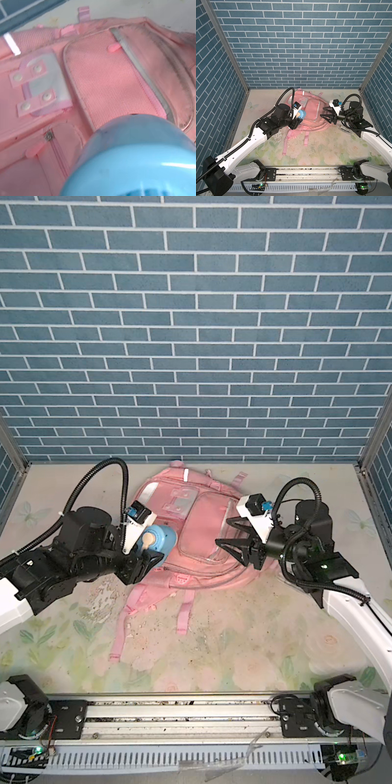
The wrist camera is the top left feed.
The segment joining the point at x=39, y=40 and the student bag at x=108, y=81 has a length of 163 millimetres.
The range from the camera to the student bag at x=108, y=81 is 335 millimetres.
From the point at x=69, y=10 to the point at x=3, y=87 it is 263 millimetres.
Relative to the camera, the point at x=29, y=11 sits at a depth of 574 millimetres.
The point at x=95, y=14 and the point at x=185, y=12 are 221 millimetres apart.
The point at x=185, y=12 lies at roughly 507 millimetres from the camera.
Measured point to point, the point at x=29, y=11 and the point at x=27, y=2 are 21 millimetres apart.
